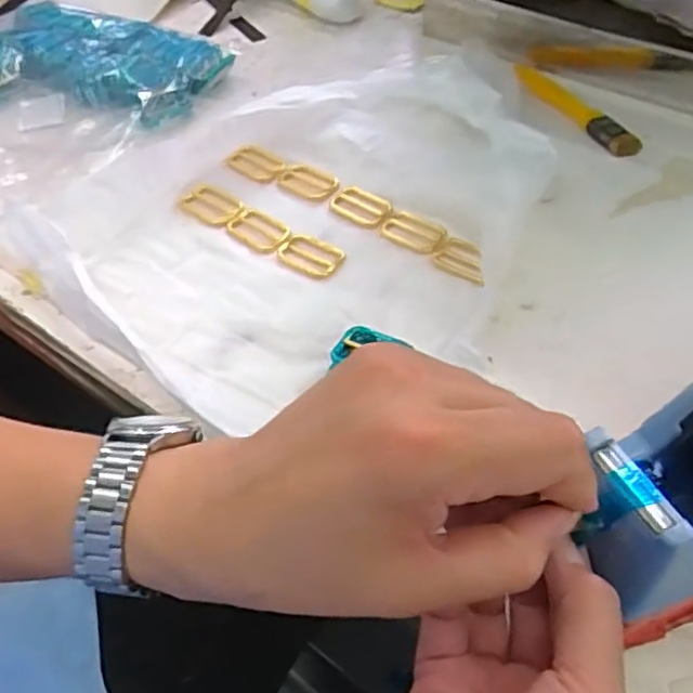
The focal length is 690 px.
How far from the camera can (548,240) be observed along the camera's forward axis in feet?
1.576

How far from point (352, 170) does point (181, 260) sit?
15.4cm

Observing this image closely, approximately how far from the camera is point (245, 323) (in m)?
0.445

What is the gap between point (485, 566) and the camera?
23.1cm

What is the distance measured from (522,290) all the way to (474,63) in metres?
0.247

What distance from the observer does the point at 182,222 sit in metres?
0.517

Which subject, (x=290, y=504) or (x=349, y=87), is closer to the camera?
(x=290, y=504)

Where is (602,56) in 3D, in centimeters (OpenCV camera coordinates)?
(23.3, -26.4, 62.8)

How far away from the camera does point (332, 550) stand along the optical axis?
215 millimetres

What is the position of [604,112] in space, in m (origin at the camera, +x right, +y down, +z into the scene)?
(0.216, -0.196, 0.577)

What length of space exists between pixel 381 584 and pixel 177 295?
0.958 feet

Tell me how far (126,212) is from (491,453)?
0.384 meters

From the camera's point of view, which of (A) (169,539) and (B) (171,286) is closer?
(A) (169,539)

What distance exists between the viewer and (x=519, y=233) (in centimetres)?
47.7

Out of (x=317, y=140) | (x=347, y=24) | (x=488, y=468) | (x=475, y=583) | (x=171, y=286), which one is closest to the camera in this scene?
(x=488, y=468)

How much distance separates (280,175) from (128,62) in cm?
19.6

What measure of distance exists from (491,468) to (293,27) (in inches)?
25.03

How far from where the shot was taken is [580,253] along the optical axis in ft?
1.568

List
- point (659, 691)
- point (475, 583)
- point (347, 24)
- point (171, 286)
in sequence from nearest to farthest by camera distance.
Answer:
point (475, 583), point (659, 691), point (171, 286), point (347, 24)

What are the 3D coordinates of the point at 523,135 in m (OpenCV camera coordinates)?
(0.131, -0.155, 0.509)

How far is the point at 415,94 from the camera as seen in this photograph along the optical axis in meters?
0.578

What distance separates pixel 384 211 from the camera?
51.1 cm

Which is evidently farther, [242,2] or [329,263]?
[242,2]
